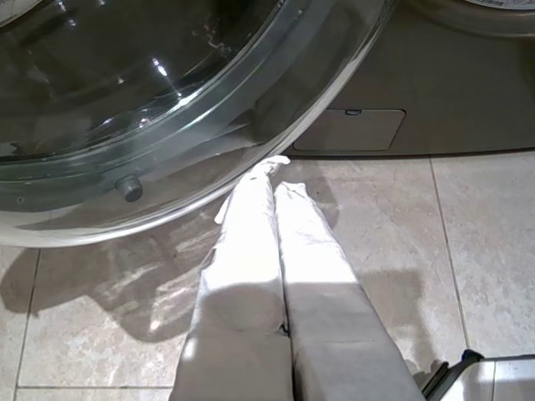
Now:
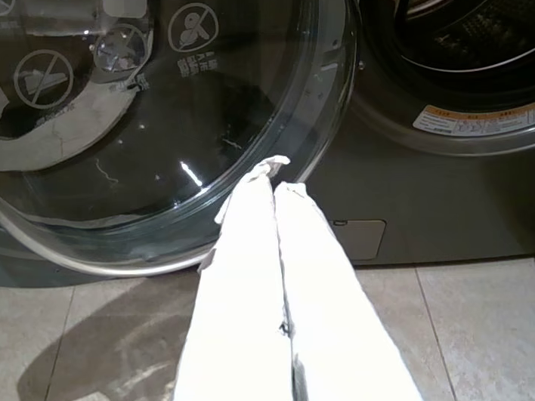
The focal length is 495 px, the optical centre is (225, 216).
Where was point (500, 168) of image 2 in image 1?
out of view
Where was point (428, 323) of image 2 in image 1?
[439, 222]
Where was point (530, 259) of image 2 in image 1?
out of view
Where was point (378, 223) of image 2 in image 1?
[397, 112]
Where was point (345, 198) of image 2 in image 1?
[362, 85]
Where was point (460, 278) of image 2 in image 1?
[478, 171]
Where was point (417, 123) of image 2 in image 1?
out of view
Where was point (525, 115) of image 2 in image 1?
out of view
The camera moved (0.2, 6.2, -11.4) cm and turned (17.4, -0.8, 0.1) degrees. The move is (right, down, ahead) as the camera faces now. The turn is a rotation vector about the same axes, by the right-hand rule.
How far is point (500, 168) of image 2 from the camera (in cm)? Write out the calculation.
Match in image 1: out of view, so can't triangulate
Estimated depth ≈ 80.6 cm
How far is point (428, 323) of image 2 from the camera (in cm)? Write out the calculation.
Match in image 1: (439, 222)
Lens distortion: small
With the camera's turn undone = (439, 222) rotated by (-17.4, 0.8, -0.1) degrees = (459, 378)
Shift in y = 378 - 323 = 55 px
Pixels from centre = 378 - 216 = 162 px
Depth = (focal length × move down - pixels from centre × move ahead) / shift = (495 × 6.2 - 162 × (-11.4)) / 55 = (3069 - (-1846.8)) / 55 = 4915.8 / 55 = 89.4 cm
